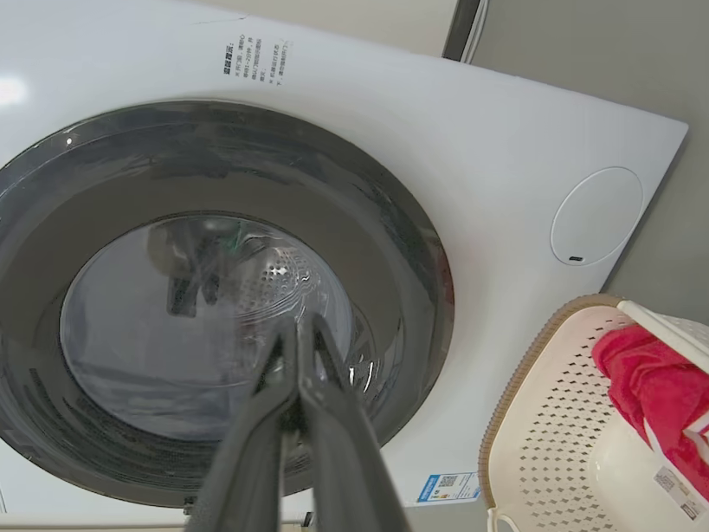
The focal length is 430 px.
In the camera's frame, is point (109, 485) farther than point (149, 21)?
Yes

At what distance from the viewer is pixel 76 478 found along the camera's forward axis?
43.4cm

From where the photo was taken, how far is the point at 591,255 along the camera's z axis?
509 millimetres

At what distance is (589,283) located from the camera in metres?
0.534

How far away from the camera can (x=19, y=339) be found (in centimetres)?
34.2

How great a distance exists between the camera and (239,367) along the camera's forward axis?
0.504 metres

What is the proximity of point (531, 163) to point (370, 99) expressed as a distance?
0.570 ft

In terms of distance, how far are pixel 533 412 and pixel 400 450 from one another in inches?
7.60

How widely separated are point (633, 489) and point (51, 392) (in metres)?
0.639

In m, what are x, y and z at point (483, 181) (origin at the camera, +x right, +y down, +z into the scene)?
(0.119, -0.079, 0.416)

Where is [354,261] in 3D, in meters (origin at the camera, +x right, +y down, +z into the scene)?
(-0.001, -0.004, 0.391)

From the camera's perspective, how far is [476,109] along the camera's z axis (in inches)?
14.77

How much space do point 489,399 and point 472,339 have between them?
0.128 meters

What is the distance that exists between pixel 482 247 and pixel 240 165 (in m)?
0.270

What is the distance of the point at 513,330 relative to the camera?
54.2cm

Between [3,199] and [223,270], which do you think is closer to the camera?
[3,199]

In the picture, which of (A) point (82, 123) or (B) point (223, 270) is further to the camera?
(B) point (223, 270)

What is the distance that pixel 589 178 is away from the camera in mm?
450

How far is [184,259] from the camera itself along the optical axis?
40.8 centimetres

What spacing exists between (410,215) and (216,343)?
0.272 metres

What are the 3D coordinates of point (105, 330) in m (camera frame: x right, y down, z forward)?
(-0.252, 0.066, 0.402)
